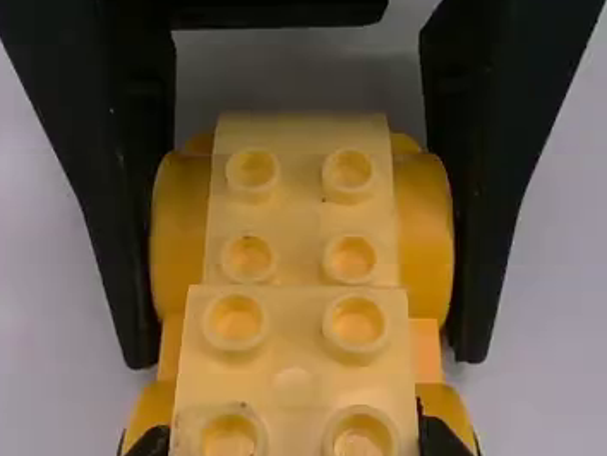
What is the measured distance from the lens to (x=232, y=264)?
10.8cm

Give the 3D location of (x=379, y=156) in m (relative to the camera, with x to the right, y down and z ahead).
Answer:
(0.013, -0.013, 0.119)

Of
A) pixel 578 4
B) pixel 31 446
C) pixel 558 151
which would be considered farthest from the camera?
pixel 558 151

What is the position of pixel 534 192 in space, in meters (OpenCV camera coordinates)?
(0.055, -0.009, 0.162)

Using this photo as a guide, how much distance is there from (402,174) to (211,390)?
5.6 centimetres

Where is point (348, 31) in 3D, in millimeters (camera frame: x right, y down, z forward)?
(13, -54, 184)

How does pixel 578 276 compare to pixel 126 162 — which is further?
pixel 578 276

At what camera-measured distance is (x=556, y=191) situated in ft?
0.531

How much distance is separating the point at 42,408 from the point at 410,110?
11.2cm

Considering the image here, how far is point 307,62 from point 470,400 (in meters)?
0.096

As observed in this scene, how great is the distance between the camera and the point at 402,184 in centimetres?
12.2

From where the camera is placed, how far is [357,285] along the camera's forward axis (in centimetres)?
10.5

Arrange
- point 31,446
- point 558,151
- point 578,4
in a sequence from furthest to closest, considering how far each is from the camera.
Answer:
point 558,151, point 31,446, point 578,4

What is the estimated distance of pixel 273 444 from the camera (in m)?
0.083

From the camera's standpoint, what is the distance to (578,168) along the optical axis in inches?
6.49

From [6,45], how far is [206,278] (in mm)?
48

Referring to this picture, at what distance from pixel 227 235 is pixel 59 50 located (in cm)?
3.9

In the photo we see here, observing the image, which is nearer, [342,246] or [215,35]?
[342,246]

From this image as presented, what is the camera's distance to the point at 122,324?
0.126 metres

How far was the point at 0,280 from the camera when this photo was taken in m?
0.150

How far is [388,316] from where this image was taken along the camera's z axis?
92 millimetres

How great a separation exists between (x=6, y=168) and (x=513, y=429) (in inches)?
5.17

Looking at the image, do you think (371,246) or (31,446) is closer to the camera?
(371,246)
